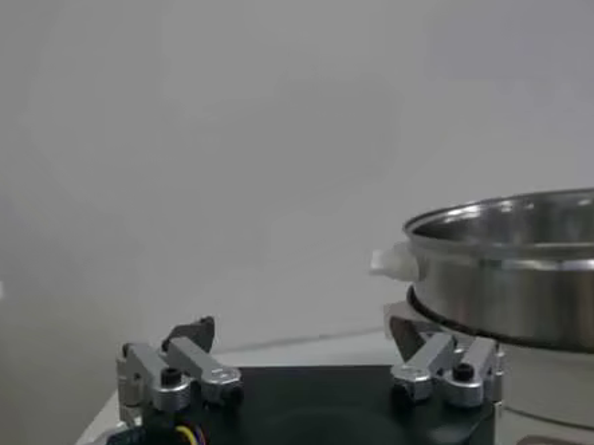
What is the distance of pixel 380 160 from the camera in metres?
0.716

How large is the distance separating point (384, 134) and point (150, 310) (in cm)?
48.1

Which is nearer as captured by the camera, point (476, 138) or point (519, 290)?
point (519, 290)

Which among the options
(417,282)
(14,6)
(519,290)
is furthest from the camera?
(14,6)

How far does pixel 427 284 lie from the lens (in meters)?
0.389

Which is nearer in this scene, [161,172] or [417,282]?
[417,282]

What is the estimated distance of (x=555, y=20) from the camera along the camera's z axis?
0.699 m

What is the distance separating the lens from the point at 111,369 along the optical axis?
74.6 cm

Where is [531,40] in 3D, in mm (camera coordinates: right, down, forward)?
(364, -282, 702)

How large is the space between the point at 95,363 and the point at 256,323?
289 millimetres

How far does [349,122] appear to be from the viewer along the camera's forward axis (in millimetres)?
708

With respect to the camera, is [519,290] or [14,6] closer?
[519,290]

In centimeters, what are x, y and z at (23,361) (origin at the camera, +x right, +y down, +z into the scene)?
(-47.6, 24.1, 74.1)

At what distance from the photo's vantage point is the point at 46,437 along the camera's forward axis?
0.759 metres

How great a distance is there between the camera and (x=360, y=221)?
28.60 inches

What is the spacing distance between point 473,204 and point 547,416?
0.876 feet

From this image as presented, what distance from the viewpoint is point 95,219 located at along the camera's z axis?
2.345 ft

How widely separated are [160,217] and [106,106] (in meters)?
0.197

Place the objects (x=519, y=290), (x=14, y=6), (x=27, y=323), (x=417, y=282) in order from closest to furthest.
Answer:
(x=519, y=290) < (x=417, y=282) < (x=14, y=6) < (x=27, y=323)

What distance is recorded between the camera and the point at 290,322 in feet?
2.436

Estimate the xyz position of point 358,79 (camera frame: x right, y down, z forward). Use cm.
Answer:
(9.6, -22.4, 70.1)

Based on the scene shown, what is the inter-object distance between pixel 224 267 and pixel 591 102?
2.107 ft

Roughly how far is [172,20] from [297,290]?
473mm
